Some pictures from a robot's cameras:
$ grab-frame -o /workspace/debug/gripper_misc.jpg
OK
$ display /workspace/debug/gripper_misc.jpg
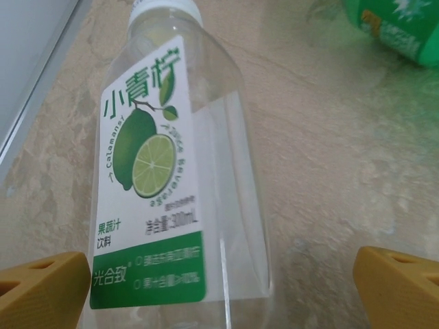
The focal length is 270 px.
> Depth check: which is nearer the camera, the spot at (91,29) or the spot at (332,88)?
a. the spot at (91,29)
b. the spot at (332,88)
b
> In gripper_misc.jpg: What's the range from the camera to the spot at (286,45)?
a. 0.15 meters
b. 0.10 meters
a
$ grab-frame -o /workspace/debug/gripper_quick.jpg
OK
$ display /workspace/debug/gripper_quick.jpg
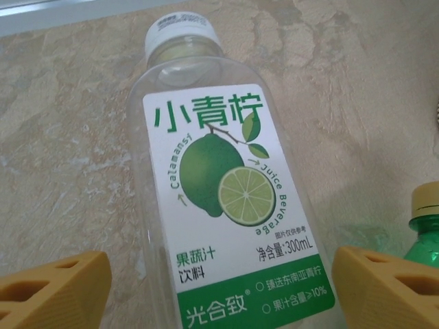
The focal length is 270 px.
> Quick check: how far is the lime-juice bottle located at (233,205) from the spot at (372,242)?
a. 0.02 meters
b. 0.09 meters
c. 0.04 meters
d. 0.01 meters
b
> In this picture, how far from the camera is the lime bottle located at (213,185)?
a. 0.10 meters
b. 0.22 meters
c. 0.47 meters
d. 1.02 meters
a
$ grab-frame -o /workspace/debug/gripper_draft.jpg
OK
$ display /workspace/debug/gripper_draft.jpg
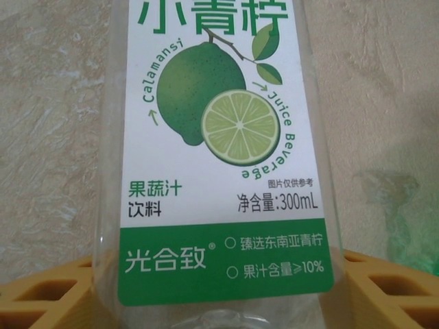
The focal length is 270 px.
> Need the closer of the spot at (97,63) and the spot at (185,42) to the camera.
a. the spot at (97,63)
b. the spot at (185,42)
b
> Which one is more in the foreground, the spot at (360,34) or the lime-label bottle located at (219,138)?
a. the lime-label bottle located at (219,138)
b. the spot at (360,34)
a
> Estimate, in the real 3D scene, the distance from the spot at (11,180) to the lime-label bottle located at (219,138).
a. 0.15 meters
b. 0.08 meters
b
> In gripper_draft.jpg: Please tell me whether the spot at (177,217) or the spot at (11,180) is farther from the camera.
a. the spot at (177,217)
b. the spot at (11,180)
b
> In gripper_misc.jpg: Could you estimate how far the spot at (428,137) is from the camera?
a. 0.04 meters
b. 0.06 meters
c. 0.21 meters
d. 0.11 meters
d
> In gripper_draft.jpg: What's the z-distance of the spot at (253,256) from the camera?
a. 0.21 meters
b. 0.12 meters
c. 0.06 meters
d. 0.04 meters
c
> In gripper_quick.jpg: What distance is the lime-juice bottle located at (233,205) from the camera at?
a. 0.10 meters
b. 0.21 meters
a
